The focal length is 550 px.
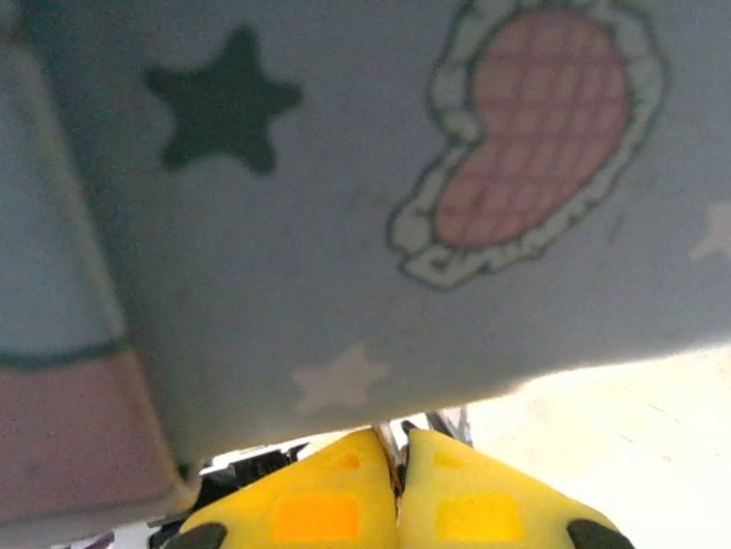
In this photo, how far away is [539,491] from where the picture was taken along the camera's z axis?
0.070 meters

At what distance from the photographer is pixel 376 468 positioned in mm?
77

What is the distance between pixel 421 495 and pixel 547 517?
1.5 cm

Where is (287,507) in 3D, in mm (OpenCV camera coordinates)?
(-10, 30, 71)

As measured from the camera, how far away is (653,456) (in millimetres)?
144

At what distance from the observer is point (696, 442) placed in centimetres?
12.2

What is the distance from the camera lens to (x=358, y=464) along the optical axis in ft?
0.257

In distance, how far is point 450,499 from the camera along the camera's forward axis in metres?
0.070

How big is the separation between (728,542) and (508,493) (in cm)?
9.0

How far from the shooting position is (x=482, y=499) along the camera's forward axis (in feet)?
0.234

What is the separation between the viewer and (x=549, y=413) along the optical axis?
217 millimetres

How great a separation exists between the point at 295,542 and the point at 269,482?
0.013 metres

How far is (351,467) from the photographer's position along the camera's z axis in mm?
78

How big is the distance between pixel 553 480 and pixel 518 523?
195 mm

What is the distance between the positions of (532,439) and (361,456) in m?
0.193

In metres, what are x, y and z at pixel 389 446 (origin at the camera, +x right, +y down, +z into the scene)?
(0.004, 0.026, 0.084)

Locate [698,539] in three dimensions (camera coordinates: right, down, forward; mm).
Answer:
(84, 67, 136)
